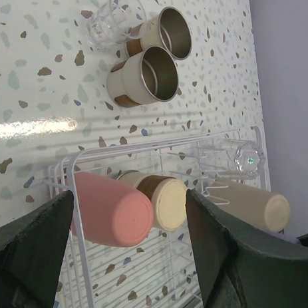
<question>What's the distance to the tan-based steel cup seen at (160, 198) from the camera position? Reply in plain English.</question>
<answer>I'd say 11.9 inches.</answer>
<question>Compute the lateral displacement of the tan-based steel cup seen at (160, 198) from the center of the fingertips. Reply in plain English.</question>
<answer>1.1 inches right to line up with the tan-based steel cup seen at (160, 198).</answer>
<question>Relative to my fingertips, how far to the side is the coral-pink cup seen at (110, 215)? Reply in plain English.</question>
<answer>Close to 0.9 inches left.</answer>
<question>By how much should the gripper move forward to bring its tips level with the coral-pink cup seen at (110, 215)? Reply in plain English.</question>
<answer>1.3 inches from the fingertips.</answer>
